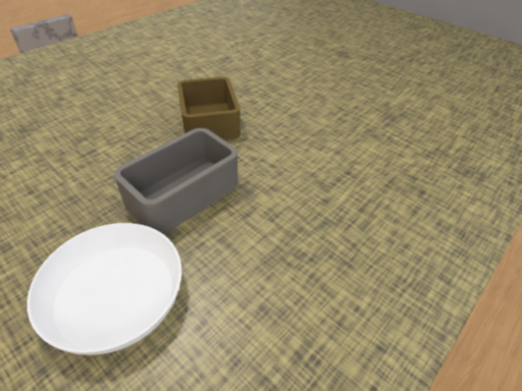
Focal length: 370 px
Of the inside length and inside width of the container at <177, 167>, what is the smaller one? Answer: around 0.06 m
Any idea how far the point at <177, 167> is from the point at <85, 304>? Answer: around 0.18 m
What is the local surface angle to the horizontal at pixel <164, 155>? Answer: around 89°
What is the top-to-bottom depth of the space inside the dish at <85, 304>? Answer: around 0.02 m
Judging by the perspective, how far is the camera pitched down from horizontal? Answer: around 46°
